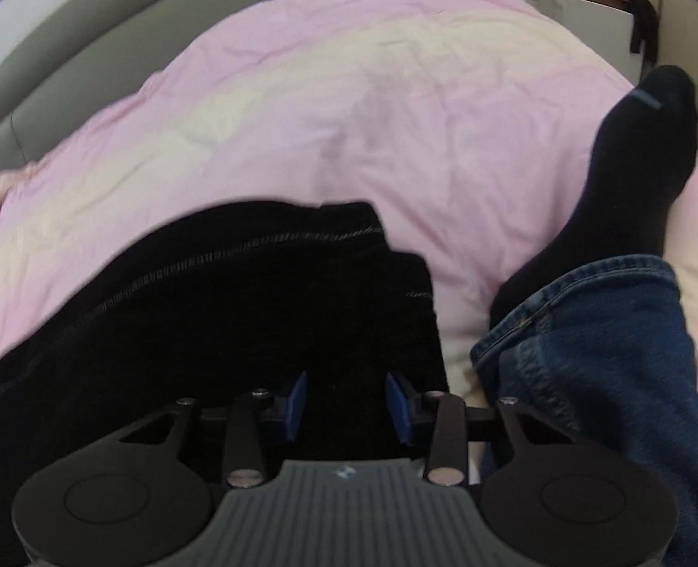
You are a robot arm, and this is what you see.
Q1. Which is nearest the camera out of the surface at (x=228, y=64) and the surface at (x=401, y=59)?
A1. the surface at (x=401, y=59)

Q2. I'm trying to figure out if the surface at (x=318, y=169) or the surface at (x=352, y=76) is closer to the camera. Which?
A2. the surface at (x=318, y=169)

Q3. depth of the surface at (x=394, y=100)
Measure in cm.
A3. 31.7 centimeters

Q4. From the viewpoint of this shot, is the surface at (x=367, y=103) under 20 centimeters away? (Y/N)
A4. N

Q5. How far does the camera sit from the surface at (x=382, y=85) in cm?
A5. 32.9 centimeters

Q6. How far does the surface at (x=394, y=100) sit from the surface at (x=401, y=59) in cm?
A6. 10.0 centimeters

Q7. Measure how far the surface at (x=367, y=103) and the surface at (x=352, y=76) are from each other. Measure in cm.
A7. 6.0 centimeters

